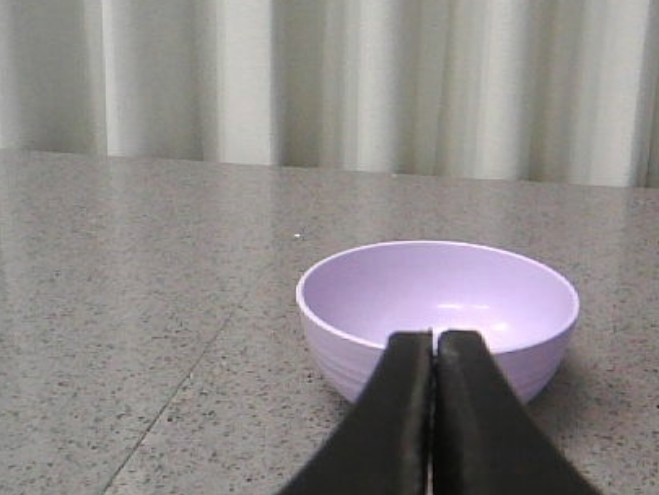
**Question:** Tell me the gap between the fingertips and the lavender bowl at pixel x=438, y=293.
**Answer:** Roughly 316mm.

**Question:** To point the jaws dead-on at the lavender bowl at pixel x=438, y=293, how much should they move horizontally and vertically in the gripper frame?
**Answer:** Right by 3mm and down by 139mm.

